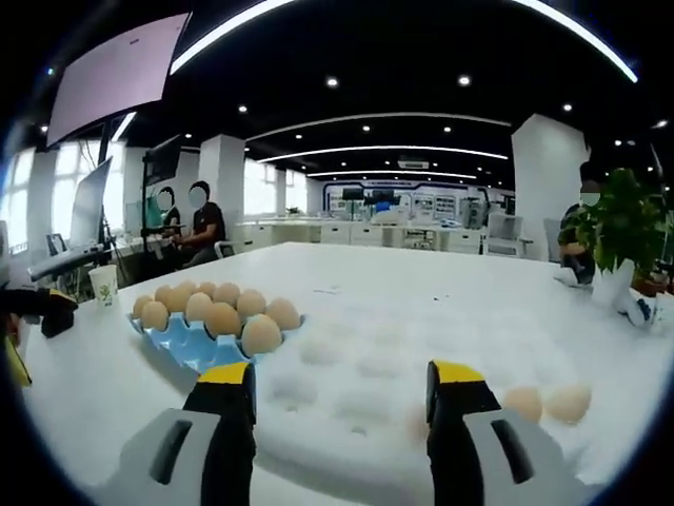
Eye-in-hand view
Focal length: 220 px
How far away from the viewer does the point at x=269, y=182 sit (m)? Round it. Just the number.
5.66
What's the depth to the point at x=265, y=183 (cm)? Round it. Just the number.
562
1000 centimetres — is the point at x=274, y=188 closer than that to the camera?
yes
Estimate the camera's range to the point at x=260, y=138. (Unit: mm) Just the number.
4363
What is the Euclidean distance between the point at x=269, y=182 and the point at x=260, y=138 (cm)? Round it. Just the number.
147
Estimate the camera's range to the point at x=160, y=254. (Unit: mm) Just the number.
1561
